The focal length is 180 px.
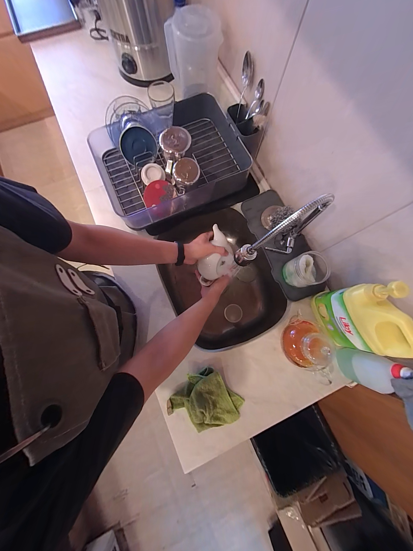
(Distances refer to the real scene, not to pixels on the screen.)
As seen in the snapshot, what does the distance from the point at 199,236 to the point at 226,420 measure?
1.653 ft

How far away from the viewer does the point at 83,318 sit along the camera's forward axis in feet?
0.832

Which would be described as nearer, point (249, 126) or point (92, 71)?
point (249, 126)

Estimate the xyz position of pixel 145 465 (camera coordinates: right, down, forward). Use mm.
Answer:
(-406, 1254, 1210)

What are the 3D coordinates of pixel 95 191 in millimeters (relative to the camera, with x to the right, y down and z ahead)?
(-379, -287, 624)

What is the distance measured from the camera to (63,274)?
29.5 centimetres

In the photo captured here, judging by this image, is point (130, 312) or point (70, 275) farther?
point (130, 312)

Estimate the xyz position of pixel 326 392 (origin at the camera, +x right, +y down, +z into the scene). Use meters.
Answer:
(0.335, 0.326, 0.510)

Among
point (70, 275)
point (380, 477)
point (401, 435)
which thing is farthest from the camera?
point (380, 477)

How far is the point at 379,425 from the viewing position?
0.511 metres

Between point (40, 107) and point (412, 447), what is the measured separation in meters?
2.972

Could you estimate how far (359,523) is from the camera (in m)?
0.689

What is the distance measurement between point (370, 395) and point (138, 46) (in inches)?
50.78

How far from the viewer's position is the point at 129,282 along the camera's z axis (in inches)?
22.32

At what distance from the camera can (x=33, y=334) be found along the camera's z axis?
0.182 meters

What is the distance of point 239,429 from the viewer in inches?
19.58

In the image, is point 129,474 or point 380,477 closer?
point 380,477

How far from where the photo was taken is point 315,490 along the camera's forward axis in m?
0.796

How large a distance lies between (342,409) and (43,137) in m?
2.830

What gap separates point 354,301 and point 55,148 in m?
2.475

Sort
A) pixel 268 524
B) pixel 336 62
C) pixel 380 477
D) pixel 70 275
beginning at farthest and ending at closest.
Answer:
pixel 268 524, pixel 380 477, pixel 336 62, pixel 70 275

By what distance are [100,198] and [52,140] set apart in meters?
1.779

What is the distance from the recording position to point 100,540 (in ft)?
3.453
